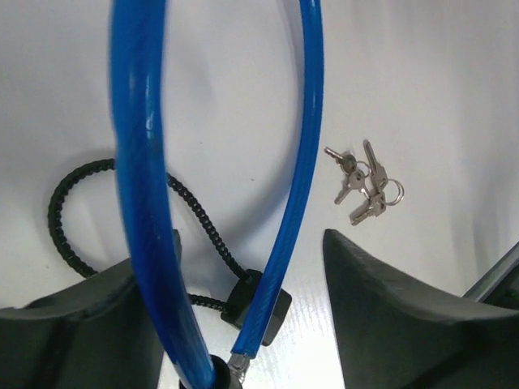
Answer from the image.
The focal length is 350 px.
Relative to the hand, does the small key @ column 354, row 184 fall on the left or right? Hmm, right.
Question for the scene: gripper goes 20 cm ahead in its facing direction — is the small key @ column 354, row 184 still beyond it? nope
